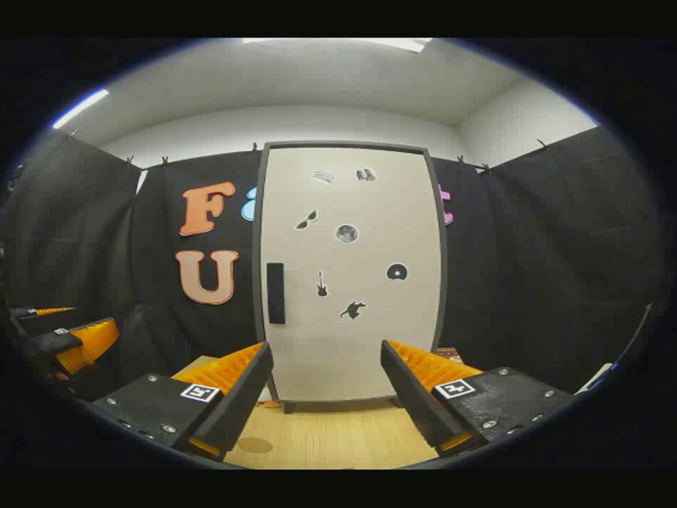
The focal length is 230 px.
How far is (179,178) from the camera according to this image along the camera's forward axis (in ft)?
3.099

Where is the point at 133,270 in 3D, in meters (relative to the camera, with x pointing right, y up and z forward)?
(-1.039, -0.088, 0.781)

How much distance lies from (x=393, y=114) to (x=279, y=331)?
2.375m

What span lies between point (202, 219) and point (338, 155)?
846 mm

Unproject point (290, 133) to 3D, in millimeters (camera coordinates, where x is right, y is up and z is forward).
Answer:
(-382, 1146, 1594)

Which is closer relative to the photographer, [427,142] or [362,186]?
[362,186]

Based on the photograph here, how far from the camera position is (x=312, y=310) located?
423 millimetres

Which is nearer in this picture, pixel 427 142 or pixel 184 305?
pixel 184 305

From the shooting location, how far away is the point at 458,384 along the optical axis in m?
0.070

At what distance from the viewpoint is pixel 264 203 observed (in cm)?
44.0

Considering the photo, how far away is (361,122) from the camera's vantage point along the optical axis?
173.2cm

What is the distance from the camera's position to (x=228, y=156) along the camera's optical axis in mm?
1042

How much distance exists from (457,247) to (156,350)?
5.839ft

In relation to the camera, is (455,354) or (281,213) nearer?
(281,213)

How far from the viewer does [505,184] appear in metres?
1.098

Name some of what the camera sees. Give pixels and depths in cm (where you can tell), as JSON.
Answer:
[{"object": "handle", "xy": [276, 293], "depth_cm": 41.3}, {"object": "coaster", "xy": [254, 445]}, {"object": "door", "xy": [355, 339], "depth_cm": 42.5}]

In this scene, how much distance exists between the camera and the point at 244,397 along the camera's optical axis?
7.9 cm

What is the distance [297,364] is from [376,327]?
0.188 metres
